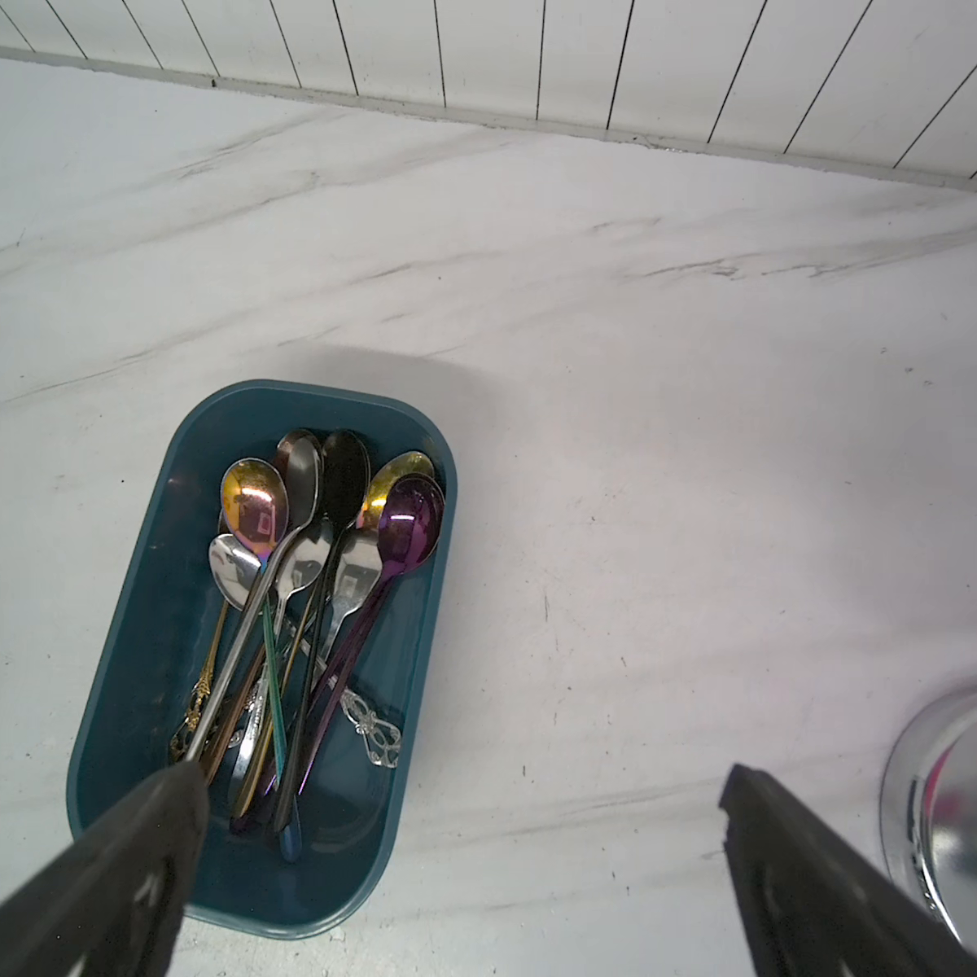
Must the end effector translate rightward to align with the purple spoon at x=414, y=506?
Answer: nope
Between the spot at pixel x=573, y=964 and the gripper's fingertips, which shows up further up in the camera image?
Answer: the gripper's fingertips
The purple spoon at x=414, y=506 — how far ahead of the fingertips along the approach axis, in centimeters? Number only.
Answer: 21.1
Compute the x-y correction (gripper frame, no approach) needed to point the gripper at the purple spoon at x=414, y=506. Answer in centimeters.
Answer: left 2.8 and down 5.9
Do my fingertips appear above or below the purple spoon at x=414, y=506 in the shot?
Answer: below
